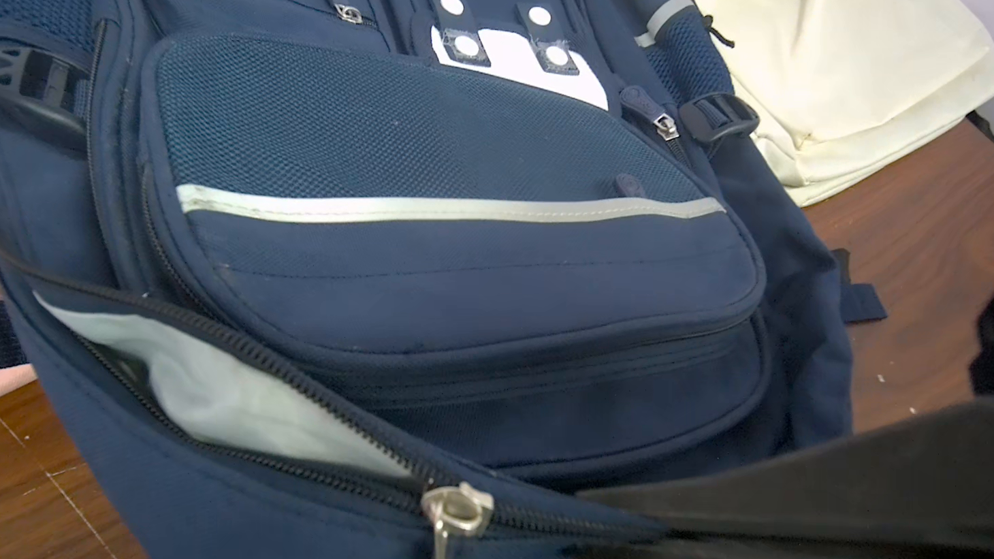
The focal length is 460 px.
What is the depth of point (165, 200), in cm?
12.3
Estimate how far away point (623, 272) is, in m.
0.167
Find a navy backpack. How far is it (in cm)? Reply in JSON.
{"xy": [414, 265], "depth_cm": 13.6}
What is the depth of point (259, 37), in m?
0.160
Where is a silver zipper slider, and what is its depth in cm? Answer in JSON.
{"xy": [459, 509], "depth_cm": 9.2}
